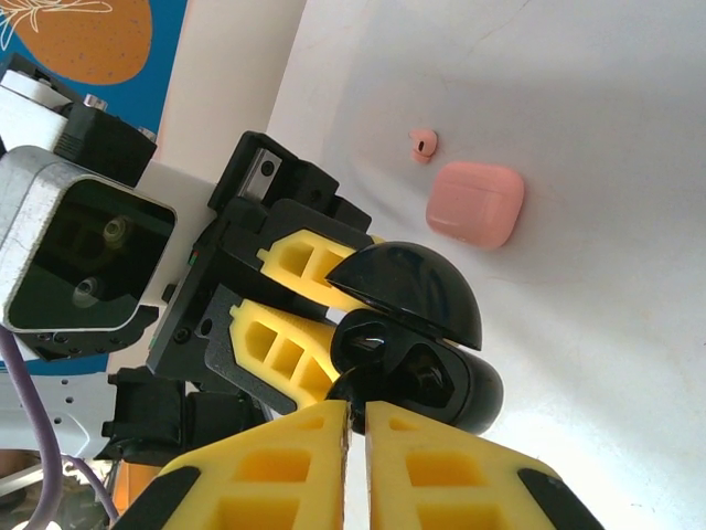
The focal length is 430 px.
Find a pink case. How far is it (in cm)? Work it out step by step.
Pixel: (474, 204)
Opposite edges: (462, 240), (487, 165)
Size in the image = √((487 − 462)² + (240 − 165)²) = 79 px
Real size ≈ 4.2 cm
Depth = focal length × real size / size in the image = 430 × 4.2 / 79 = 22.9 cm
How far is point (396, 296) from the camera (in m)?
0.102
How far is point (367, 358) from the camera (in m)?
0.112
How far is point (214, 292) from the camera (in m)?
0.153
